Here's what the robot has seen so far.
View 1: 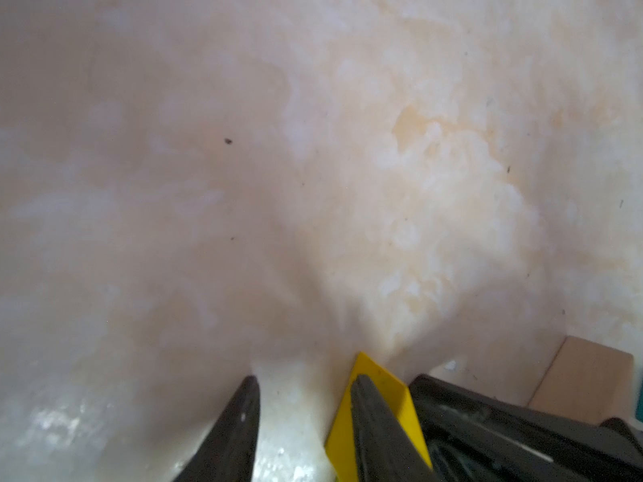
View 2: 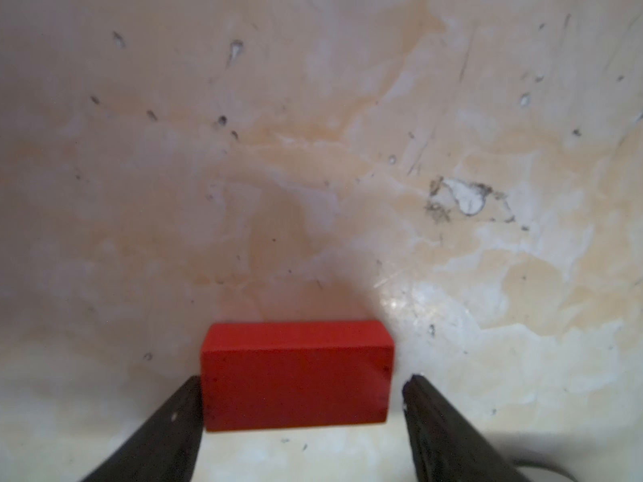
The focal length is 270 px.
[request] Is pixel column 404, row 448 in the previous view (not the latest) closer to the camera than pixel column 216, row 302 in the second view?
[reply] Yes.
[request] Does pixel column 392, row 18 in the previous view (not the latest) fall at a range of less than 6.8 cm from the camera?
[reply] No.
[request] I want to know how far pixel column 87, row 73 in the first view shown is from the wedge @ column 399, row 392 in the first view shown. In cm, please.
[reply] 13.1
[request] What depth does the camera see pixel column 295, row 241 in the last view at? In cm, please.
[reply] 9.0
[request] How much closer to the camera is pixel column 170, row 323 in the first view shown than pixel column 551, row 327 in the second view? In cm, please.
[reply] 2.9
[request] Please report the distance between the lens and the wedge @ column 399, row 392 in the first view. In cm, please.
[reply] 9.4
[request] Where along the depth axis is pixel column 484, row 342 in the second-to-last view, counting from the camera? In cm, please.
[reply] 15.2
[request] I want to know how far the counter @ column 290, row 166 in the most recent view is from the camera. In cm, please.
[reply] 8.4
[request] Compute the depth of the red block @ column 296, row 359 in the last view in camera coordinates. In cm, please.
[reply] 8.3
